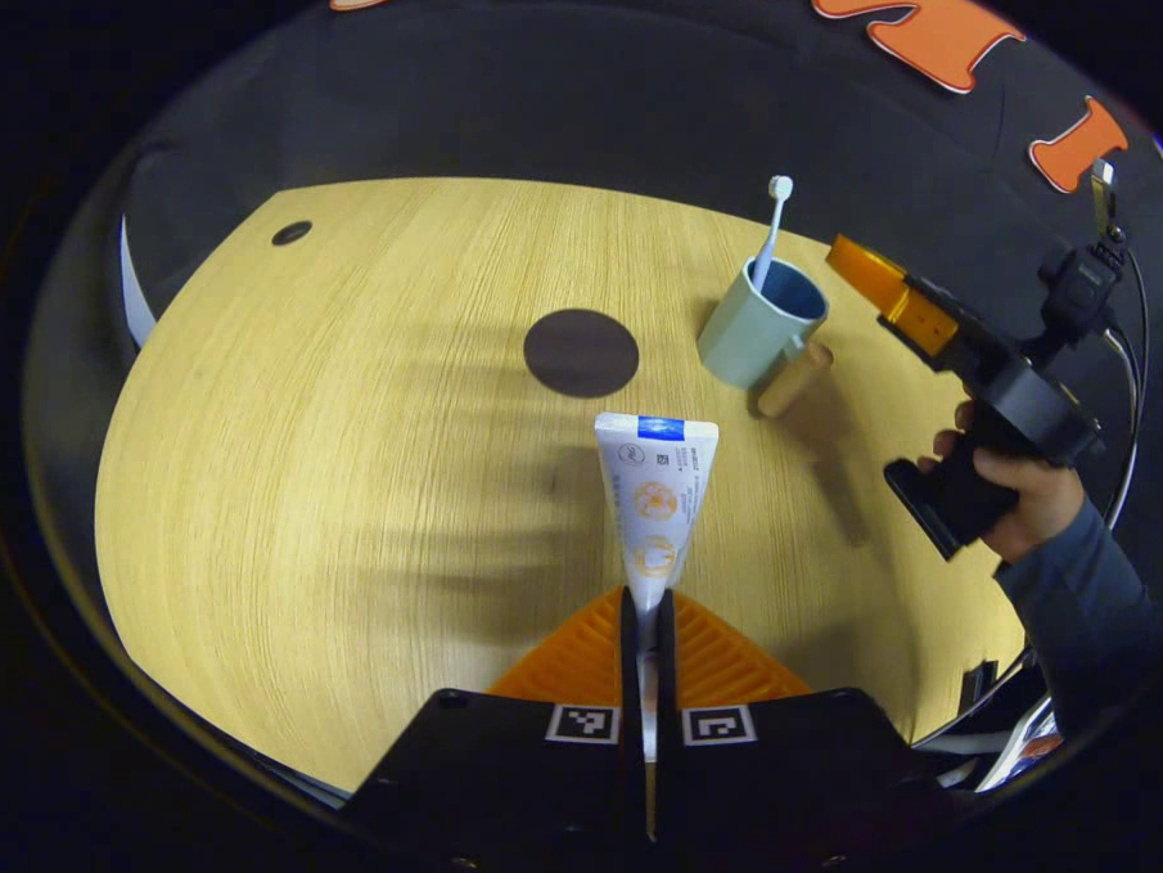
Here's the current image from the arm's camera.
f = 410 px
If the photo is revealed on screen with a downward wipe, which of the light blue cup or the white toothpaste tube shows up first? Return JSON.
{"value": "the light blue cup"}
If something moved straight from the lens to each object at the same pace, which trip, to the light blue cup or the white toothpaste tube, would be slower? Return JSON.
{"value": "the light blue cup"}
